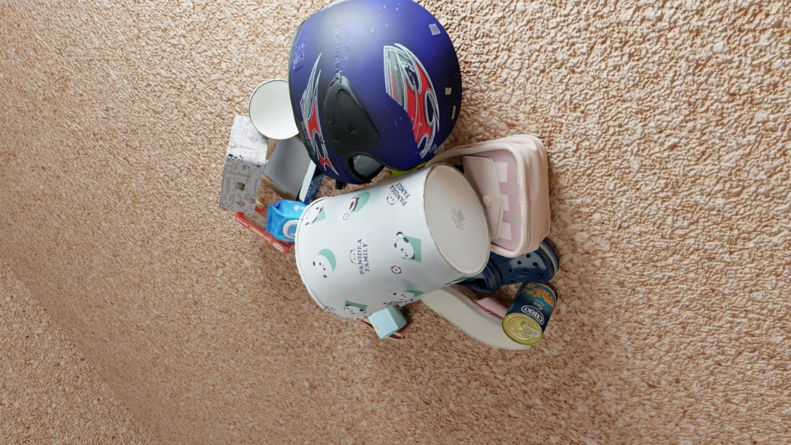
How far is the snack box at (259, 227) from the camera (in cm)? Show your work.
Opposite edges: (236, 212), (290, 250)
Physical size ≈ 15.5 cm
Apparent size = √((290 - 236)² + (250 - 212)²) = 66 px
Focal length ≈ 570 px
Distance = focal length × physical size / apparent size = 570 × 15.5 / 66 = 133.9 cm
